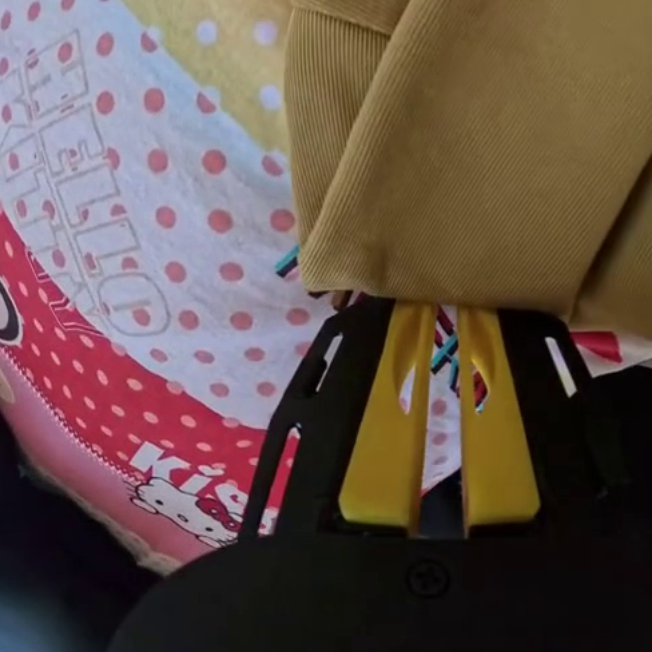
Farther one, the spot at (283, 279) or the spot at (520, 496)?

The spot at (283, 279).

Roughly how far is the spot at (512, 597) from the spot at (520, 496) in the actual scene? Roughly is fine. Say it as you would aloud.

Twenty-two millimetres.

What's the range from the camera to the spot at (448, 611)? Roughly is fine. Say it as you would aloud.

Forty-four millimetres.

